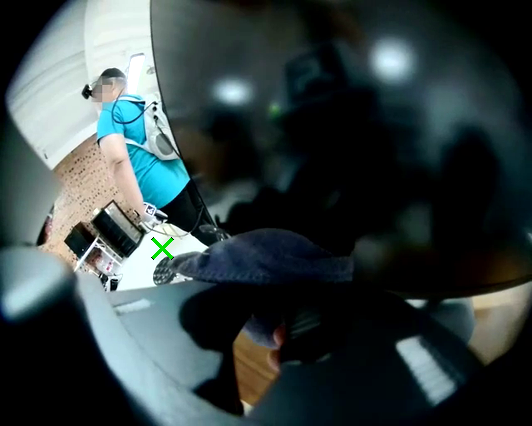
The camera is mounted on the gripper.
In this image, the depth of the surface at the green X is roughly 1.65 metres.
